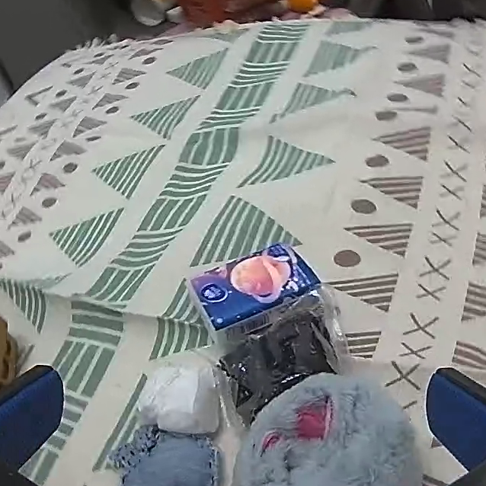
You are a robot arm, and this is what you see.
Q1. The blue tissue pack doesn't move. Which way, right or left, does the fluffy grey-blue plush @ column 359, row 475 need to travel in the image to reach it?
A1. Left

Q2. Looking from the fluffy grey-blue plush in the image, is the blue tissue pack up or down?
A2. Up

Q3. Suppose the blue tissue pack doesn't move. Would the fluffy grey-blue plush have to travel farther from the camera or closer to the camera to reach it?
A3. Farther

